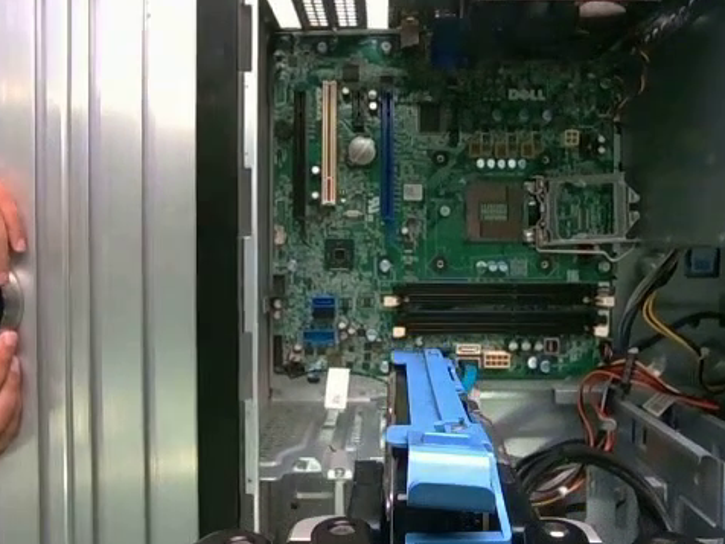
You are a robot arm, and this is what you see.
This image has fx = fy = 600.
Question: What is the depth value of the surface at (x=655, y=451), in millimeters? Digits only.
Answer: 357

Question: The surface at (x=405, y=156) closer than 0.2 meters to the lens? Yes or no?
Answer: No

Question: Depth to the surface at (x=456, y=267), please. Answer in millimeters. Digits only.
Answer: 428

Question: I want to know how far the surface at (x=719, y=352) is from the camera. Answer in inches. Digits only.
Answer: 16.9

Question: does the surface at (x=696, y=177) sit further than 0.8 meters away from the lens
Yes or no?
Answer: No

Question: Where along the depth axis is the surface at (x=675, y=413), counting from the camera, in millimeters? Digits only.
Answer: 416

